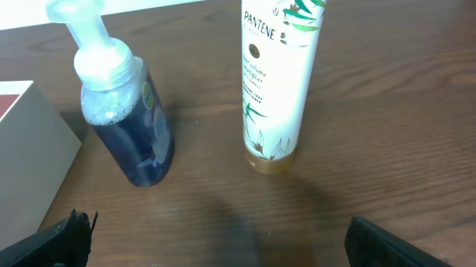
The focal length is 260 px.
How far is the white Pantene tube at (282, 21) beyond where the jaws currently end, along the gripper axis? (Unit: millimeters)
roughly 80 mm
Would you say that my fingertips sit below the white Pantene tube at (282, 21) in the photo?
yes
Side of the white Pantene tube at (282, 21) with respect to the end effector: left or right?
right
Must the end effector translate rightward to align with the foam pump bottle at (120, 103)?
no
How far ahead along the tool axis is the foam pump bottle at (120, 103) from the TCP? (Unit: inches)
roughly 4.4 in
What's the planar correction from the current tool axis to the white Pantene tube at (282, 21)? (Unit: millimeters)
right: 34 mm and up: 72 mm
